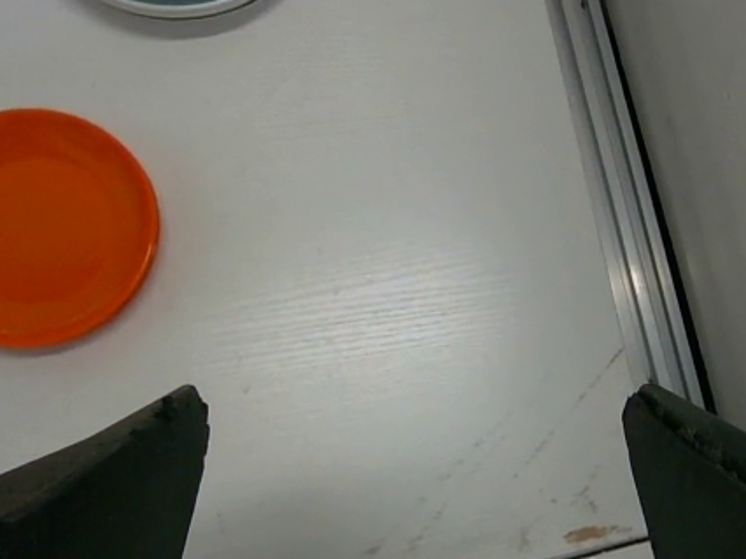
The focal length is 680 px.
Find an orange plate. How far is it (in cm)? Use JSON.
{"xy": [25, 216], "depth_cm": 43.1}
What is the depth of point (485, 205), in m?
0.488
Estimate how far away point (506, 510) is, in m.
0.456
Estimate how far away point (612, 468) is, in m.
0.472
